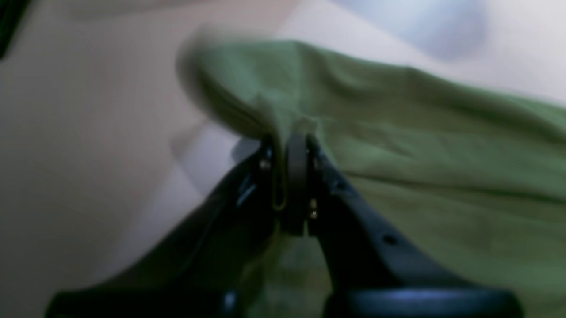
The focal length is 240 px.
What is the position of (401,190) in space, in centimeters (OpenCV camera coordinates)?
(8.0, 2.1, 16.9)

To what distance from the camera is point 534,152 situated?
175 millimetres

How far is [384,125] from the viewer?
181mm

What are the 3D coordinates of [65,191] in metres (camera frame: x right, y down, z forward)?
(-0.183, 0.025, 0.195)

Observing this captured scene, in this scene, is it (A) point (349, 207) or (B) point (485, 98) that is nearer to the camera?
(A) point (349, 207)

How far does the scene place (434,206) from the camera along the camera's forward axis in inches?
6.67

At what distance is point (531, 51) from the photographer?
0.212m

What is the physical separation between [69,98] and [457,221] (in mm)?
333

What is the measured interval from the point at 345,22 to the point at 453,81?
0.111 meters

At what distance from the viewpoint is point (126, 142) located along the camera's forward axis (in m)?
0.203

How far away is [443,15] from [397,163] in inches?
6.51

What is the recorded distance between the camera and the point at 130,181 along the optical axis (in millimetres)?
195

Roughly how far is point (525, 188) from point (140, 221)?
0.934ft

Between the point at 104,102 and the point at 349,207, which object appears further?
the point at 104,102

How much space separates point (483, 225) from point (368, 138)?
0.100 m

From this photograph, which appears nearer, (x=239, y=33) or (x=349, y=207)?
(x=349, y=207)

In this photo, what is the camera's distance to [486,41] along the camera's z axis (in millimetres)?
216

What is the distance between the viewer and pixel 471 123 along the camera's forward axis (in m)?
0.182

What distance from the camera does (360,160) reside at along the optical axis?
0.560ft

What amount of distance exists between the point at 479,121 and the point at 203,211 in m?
0.208

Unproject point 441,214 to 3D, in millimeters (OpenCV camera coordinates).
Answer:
(108, 37, 168)
